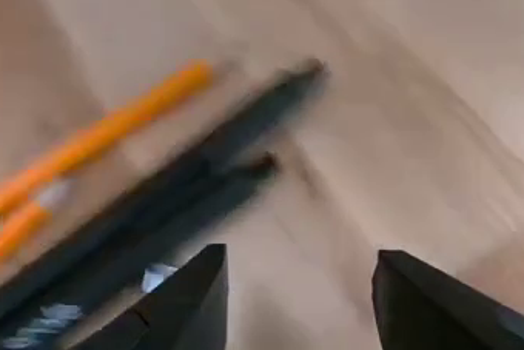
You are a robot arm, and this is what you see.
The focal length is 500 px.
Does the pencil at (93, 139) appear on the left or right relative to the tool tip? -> left
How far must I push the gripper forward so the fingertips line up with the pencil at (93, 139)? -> 4.6 cm
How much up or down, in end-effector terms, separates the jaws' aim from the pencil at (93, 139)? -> up: 1.4 cm
